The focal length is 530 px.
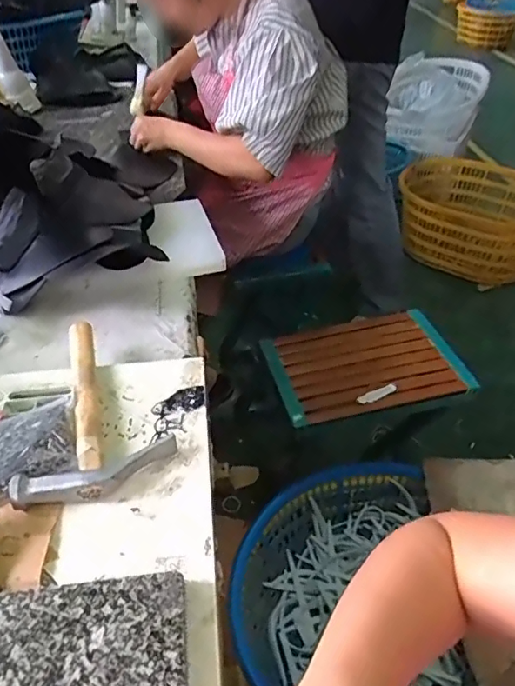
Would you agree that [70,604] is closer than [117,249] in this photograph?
Yes

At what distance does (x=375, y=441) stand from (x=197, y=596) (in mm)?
1129

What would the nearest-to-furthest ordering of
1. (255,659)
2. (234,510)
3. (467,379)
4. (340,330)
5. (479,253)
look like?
1. (255,659)
2. (467,379)
3. (340,330)
4. (234,510)
5. (479,253)

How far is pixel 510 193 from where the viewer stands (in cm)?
223.3

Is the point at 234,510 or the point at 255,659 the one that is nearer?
the point at 255,659

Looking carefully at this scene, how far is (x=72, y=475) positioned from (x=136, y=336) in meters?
0.261

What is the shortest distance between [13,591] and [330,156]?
1.043 m

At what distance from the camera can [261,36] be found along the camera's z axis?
2.992 ft

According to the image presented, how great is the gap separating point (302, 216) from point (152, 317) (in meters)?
0.602

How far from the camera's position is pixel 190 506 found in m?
0.446

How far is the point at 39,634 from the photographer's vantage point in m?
0.352

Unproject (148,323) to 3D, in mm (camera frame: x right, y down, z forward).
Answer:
(-144, -25, 692)

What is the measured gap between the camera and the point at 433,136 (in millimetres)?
2431

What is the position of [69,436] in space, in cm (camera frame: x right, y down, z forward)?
(-17.7, 8.8, 48.8)

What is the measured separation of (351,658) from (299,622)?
30.38 inches

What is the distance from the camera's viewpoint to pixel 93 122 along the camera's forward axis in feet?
4.098

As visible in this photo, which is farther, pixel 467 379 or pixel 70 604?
pixel 467 379

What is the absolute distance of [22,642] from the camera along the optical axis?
347mm

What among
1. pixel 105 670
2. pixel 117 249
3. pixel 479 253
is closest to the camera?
pixel 105 670

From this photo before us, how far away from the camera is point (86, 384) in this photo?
20.93 inches

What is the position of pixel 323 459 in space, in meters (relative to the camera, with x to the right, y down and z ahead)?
(0.184, 0.328, 1.477)

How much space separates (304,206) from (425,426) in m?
0.717

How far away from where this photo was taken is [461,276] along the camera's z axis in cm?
213.5
